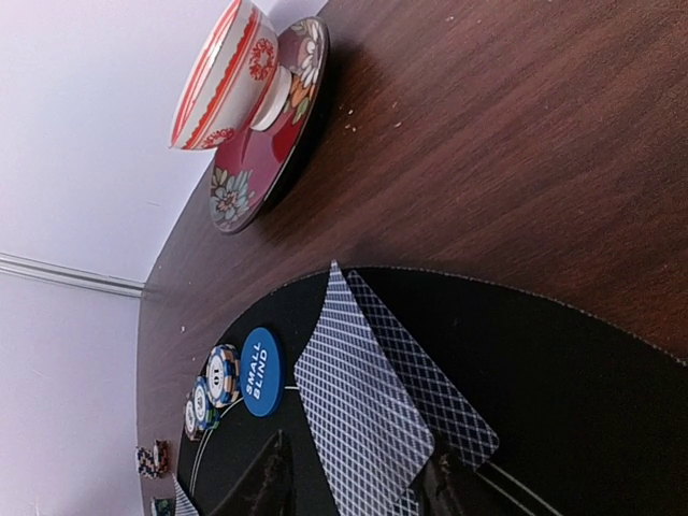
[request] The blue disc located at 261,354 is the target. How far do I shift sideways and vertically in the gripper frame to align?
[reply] Left 48 millimeters, then down 35 millimeters.
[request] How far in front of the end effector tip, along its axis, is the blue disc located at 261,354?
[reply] 85 millimeters.
